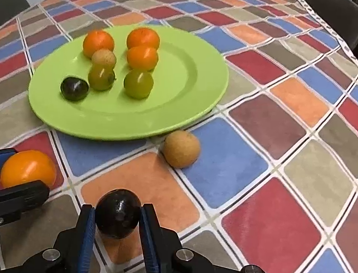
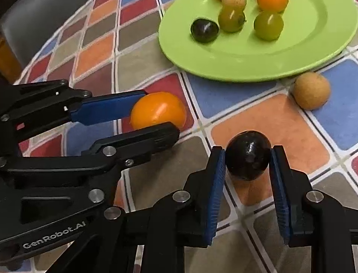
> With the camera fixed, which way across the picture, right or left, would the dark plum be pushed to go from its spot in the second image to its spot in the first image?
Left
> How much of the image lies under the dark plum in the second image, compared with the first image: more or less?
More
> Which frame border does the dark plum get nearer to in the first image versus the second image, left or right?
Left
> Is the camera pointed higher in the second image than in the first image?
No
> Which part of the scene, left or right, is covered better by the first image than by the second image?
Right
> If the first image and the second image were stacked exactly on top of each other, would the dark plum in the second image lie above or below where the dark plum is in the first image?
Above
